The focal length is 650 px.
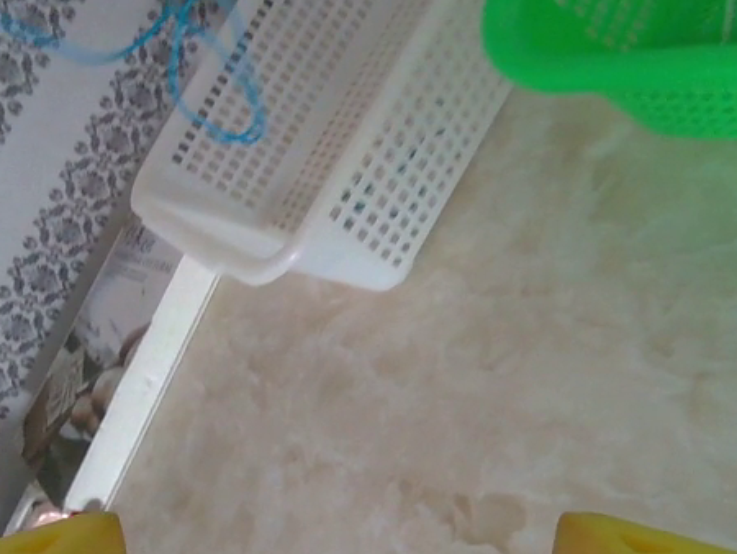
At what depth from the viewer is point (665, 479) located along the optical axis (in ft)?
0.839

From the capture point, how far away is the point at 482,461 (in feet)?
1.026

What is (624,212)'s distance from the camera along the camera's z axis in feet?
1.061

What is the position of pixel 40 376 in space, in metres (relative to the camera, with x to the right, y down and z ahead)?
(-0.368, 0.111, 0.698)

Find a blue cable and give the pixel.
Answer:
(174, 66)

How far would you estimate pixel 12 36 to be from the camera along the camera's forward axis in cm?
65.1

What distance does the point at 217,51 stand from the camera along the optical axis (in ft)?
1.651

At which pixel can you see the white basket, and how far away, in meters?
(320,115), 0.540 meters

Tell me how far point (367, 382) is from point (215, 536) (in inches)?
5.96

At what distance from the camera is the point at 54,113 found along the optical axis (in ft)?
2.251

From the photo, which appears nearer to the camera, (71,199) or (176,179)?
(176,179)

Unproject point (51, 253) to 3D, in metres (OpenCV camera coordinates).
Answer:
(-0.351, -0.026, 0.696)

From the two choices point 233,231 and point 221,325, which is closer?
point 233,231

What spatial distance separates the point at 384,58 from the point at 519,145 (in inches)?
7.29

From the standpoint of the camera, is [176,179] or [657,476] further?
[176,179]

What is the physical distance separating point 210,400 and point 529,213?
0.279 metres

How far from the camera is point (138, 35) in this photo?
29.03 inches

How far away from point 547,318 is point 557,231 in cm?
5.0

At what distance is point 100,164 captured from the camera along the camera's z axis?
724mm
